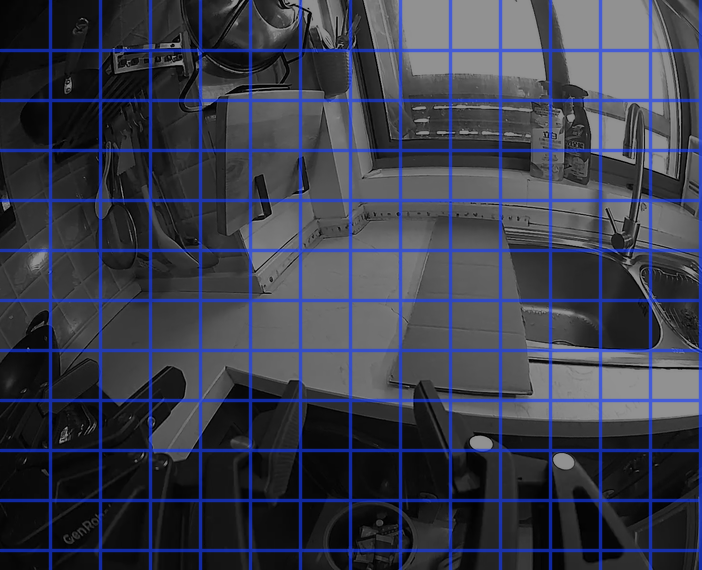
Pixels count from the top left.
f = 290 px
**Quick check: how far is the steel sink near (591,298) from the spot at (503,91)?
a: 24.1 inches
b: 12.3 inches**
a

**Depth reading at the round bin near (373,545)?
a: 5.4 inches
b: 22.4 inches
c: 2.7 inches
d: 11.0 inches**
b

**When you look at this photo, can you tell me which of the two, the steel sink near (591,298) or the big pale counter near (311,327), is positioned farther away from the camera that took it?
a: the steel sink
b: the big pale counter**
a

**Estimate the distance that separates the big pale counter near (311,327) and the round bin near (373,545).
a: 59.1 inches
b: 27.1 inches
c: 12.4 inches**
b

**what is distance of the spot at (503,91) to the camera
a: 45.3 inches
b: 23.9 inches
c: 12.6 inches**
b

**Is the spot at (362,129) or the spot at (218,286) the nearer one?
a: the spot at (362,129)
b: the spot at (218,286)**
b

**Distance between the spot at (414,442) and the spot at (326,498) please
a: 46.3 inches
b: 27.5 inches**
b

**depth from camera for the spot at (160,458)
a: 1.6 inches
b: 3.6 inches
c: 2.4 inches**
c

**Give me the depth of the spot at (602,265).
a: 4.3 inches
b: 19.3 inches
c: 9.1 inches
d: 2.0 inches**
b

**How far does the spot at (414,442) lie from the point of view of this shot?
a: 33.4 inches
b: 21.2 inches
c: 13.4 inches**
c

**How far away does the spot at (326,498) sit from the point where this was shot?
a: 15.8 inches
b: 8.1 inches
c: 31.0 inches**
c

